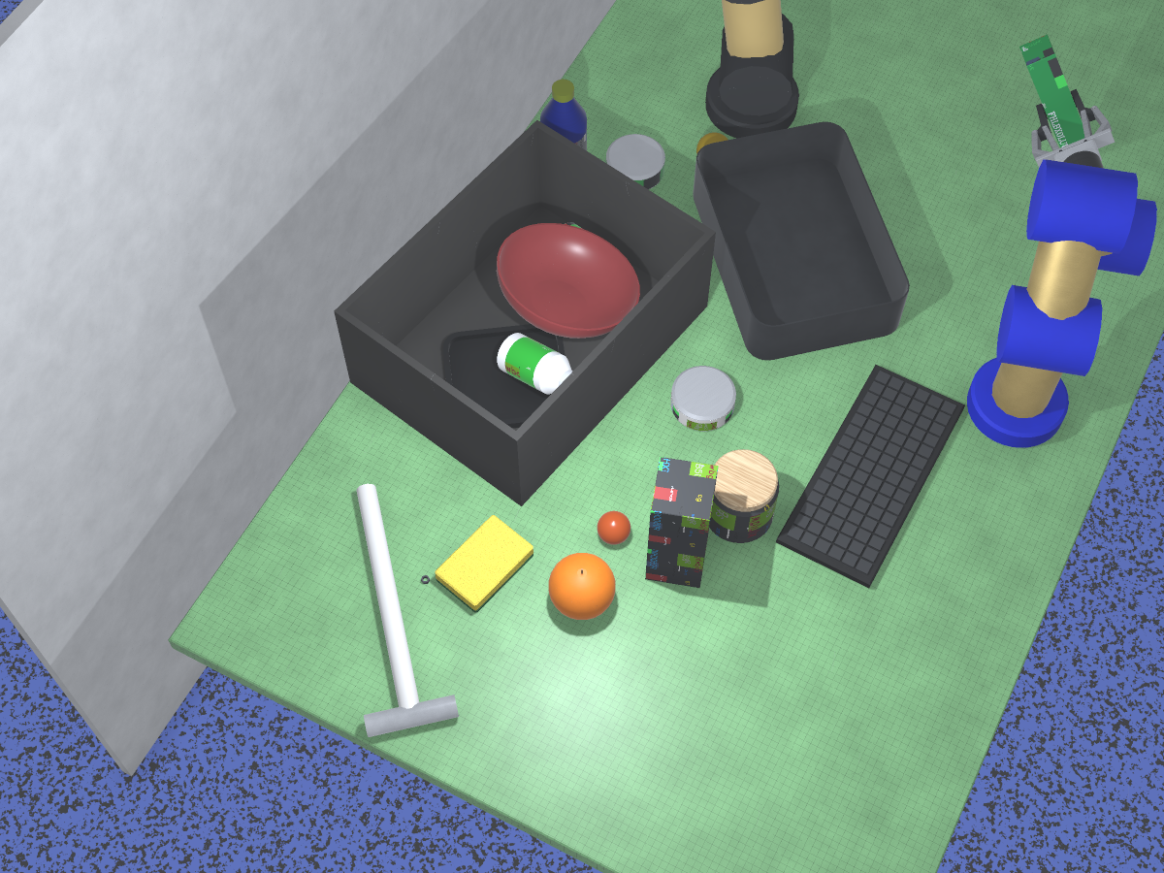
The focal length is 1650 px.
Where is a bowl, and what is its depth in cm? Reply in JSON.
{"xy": [566, 279], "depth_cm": 220.6}
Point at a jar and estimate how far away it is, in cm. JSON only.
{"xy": [744, 496], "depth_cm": 202.6}
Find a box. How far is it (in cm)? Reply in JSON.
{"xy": [1052, 90], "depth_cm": 225.6}
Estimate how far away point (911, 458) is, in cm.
214.6
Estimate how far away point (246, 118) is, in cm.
233.6
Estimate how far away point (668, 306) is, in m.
2.153
